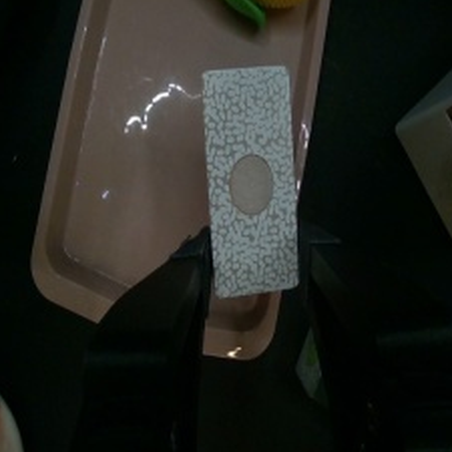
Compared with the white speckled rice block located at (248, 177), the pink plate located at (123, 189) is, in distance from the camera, farther.
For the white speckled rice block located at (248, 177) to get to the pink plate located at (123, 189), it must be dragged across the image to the left.
